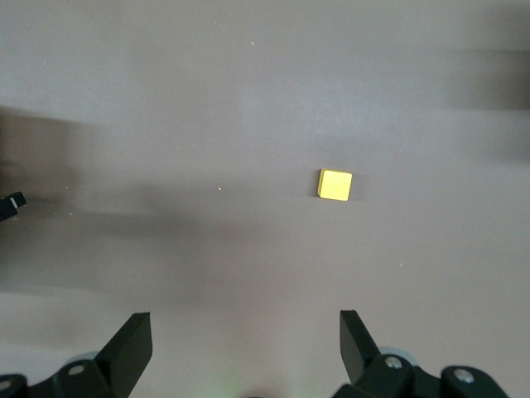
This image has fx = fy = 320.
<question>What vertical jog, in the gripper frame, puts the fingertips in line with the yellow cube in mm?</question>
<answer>40 millimeters up.</answer>
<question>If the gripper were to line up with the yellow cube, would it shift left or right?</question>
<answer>Right.</answer>
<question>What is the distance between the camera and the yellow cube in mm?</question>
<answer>573 millimeters.</answer>
